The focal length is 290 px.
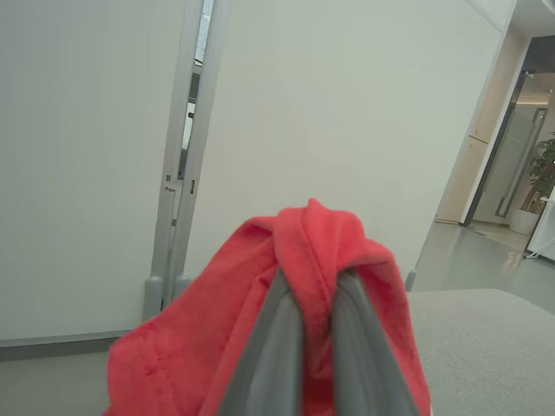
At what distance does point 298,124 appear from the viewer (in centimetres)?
76.0

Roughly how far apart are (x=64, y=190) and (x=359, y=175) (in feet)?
2.485

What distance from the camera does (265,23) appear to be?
2.123 feet

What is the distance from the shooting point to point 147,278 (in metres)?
0.755

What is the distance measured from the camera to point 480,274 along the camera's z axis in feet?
6.485

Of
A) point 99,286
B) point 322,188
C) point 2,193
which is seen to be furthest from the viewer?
point 322,188

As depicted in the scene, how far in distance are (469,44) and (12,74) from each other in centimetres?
121.3

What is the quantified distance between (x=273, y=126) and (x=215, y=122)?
0.146 m

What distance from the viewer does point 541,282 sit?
2.056m

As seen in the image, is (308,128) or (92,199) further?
(308,128)

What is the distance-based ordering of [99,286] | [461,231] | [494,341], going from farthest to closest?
[461,231]
[99,286]
[494,341]

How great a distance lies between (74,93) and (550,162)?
4.435m

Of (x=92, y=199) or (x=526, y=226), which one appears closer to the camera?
(x=92, y=199)

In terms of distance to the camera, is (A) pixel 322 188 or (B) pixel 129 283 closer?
(B) pixel 129 283

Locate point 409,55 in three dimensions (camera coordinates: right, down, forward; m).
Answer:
(0.394, -0.461, 0.806)

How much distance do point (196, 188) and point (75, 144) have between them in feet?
0.837

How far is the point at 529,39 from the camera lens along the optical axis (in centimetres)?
301.0

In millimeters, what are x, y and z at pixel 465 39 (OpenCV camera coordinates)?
(621, -562, 859)

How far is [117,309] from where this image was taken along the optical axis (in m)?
0.753

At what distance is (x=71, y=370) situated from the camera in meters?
0.692

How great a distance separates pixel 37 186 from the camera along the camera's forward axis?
23.84 inches

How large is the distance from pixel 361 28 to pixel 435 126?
1.443ft

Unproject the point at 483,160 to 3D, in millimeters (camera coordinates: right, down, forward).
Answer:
(2607, -607, 3319)
